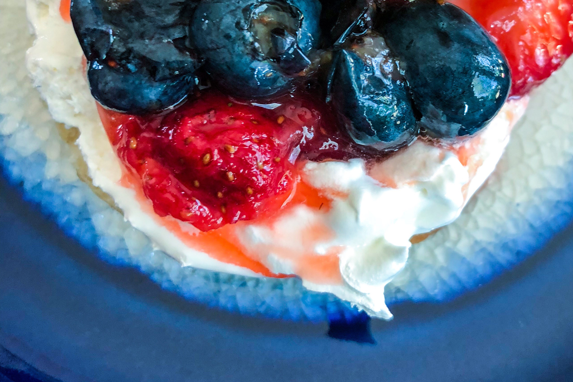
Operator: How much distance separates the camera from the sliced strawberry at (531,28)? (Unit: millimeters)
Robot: 119 mm
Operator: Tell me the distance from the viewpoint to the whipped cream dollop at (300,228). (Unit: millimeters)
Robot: 116 mm
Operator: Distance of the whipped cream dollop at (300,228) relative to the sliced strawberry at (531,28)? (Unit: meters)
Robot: 0.044 m
